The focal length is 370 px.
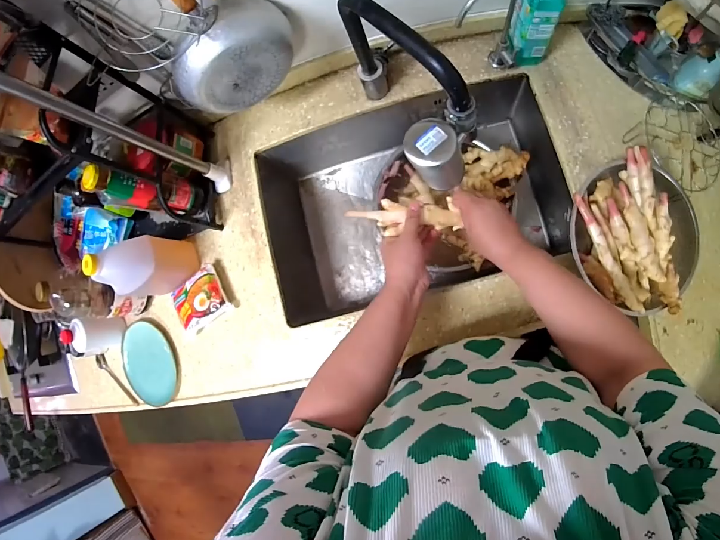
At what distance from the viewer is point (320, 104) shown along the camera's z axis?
663 millimetres

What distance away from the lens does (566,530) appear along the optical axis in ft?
0.50

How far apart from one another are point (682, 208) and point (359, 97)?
708 millimetres

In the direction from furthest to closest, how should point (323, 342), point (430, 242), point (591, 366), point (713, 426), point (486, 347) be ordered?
point (323, 342)
point (430, 242)
point (486, 347)
point (591, 366)
point (713, 426)

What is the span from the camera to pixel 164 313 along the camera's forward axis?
2.436ft

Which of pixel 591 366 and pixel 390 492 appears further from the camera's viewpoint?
pixel 591 366

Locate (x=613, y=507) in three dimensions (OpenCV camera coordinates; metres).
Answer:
(0.146, 0.150, 0.150)

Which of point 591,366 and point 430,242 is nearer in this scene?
point 591,366

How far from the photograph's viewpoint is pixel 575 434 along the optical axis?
0.21 meters

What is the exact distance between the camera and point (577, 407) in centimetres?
25.5

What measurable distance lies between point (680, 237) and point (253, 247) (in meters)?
0.87

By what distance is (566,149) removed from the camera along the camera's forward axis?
1.816 feet

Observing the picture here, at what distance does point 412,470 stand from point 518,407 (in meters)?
0.11

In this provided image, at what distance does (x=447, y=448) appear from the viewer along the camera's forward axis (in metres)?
0.24

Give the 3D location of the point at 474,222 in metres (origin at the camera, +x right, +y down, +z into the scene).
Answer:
(0.160, -0.066, 0.497)

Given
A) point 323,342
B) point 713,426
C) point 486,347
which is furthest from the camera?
point 323,342

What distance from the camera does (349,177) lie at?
0.89 metres

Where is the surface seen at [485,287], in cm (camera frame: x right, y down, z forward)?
(20.9, 3.0, 59.1)

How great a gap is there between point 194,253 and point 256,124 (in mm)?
291

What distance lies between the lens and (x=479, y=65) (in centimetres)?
60.3

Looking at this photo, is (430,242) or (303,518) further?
(430,242)

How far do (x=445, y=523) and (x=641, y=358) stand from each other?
26.8 centimetres

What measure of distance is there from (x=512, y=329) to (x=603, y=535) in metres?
0.47
